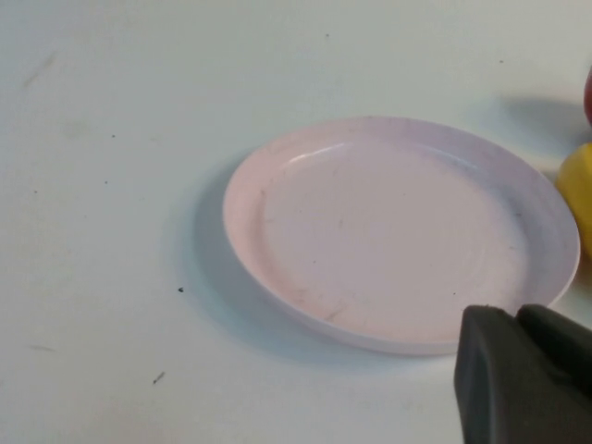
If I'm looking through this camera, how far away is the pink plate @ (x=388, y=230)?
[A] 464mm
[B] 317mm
B
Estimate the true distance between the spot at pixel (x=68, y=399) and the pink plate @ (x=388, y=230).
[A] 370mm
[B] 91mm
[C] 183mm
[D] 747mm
C
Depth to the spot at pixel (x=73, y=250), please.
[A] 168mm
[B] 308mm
B
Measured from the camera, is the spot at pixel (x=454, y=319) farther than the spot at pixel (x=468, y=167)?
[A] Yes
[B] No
B
